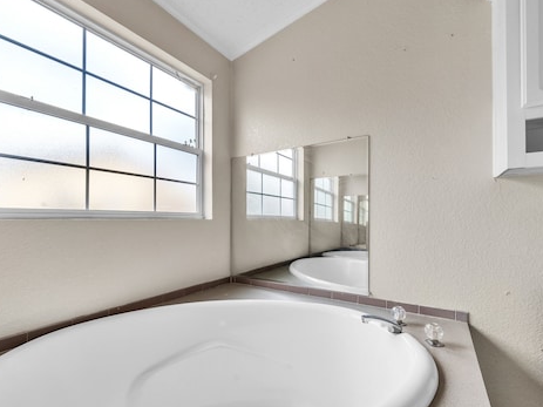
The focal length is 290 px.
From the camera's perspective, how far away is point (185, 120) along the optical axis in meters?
1.89

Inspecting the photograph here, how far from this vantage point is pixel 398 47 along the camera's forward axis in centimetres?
152

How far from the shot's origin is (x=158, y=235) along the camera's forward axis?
1.54 m

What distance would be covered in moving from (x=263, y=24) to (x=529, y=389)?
2.33 metres

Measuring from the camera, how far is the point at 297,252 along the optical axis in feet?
6.12

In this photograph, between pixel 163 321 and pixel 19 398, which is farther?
pixel 163 321

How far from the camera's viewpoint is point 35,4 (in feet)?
3.97

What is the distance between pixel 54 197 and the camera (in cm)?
121

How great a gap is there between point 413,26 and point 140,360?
2022mm

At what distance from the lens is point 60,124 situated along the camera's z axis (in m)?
1.25

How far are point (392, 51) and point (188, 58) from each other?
1.16m

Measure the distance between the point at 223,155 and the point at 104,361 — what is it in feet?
4.59

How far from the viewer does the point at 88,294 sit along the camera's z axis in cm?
121

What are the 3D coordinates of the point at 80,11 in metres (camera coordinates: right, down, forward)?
(-0.86, -0.86, 1.31)

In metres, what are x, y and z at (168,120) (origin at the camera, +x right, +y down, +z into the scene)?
(-0.63, -0.50, 1.76)

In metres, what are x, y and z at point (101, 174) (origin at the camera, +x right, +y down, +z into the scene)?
(-0.83, -0.14, 1.39)

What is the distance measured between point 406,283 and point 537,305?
19.3 inches

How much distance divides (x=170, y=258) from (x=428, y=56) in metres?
1.69

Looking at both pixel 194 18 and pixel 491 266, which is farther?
pixel 194 18

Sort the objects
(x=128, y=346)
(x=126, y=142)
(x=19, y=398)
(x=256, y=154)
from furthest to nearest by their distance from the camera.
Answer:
1. (x=256, y=154)
2. (x=126, y=142)
3. (x=128, y=346)
4. (x=19, y=398)

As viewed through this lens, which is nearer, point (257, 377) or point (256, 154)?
point (257, 377)

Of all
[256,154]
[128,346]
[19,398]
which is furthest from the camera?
[256,154]

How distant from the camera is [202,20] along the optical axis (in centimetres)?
175
